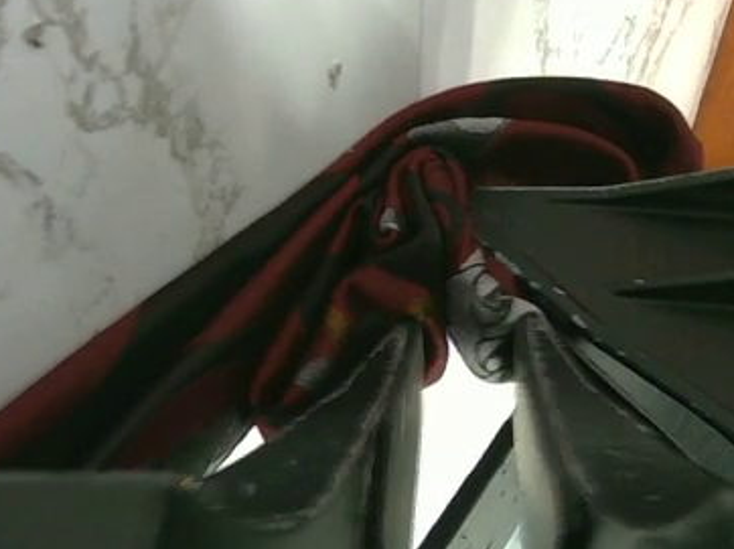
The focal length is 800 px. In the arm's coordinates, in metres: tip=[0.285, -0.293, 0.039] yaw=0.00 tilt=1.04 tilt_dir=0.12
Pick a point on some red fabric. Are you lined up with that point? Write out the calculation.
Red fabric: pixel (284, 302)
Going straight down, the gripper lands at: (465, 332)
Offset right in the picture ≈ -0.018 m
Offset up in the picture ≈ 0.012 m
Picture right, in the arm's axes = (cos(yaw), sin(yaw)) = (cos(0.00), sin(0.00)) = (1.000, 0.000)
Picture up, in the arm's axes = (-sin(yaw), cos(yaw)) = (0.000, 1.000)
Move = offset right × picture right + offset up × picture up = -0.018 × (1.000, 0.000) + 0.012 × (0.000, 1.000) = (-0.018, 0.012) m
Goal = tip + move = (0.285, -0.293) + (-0.018, 0.012) = (0.267, -0.281) m
Length of the move = √((-0.018)² + 0.012²) = 0.022 m
Lined up (within 0.02 m)? 0.022 ≥ 0.02, so no
